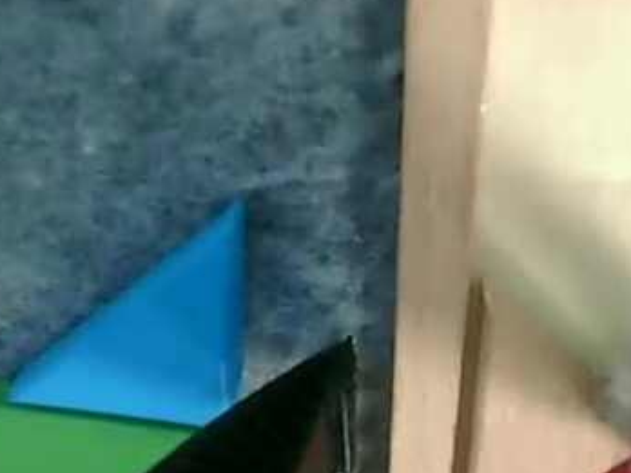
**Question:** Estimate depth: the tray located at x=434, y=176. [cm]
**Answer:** 9.9 centimeters.

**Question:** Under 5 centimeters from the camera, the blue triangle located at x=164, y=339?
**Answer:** No.

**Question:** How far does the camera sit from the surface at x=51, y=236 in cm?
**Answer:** 12.0 centimeters.

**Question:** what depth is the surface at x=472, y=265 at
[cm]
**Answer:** 11.1 centimeters.

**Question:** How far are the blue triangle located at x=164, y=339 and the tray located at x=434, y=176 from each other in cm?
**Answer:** 4.5 centimeters.

